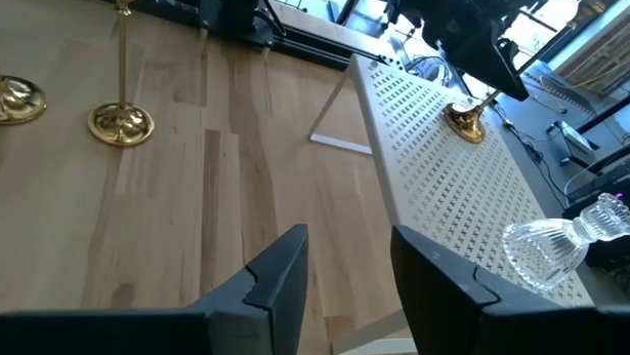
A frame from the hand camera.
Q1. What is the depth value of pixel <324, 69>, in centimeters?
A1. Approximately 66.4 cm.

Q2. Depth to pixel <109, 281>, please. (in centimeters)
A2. About 30.5 cm.

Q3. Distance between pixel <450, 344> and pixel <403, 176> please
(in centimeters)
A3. I'd say 25.8 cm.

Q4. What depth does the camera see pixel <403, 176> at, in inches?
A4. Pixel <403, 176> sits about 12.4 in away.

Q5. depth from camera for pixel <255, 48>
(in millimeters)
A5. It's about 604 mm away.

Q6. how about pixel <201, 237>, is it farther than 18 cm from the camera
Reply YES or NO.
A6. YES

